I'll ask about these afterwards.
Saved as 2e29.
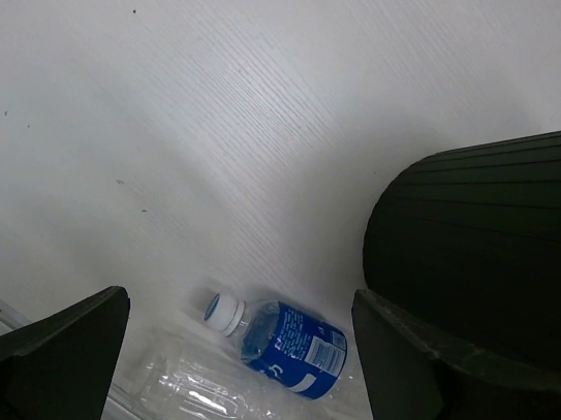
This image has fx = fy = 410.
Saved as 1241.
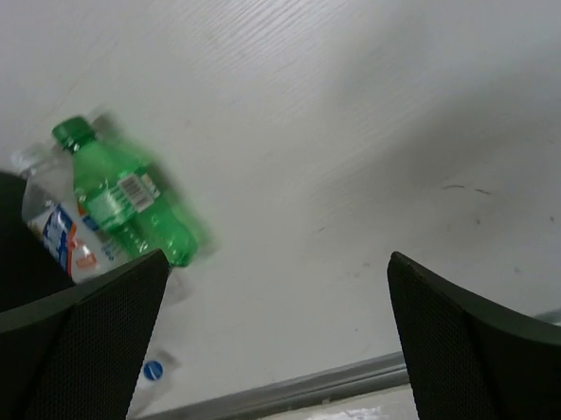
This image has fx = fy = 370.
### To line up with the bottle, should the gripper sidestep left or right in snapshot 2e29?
Left.

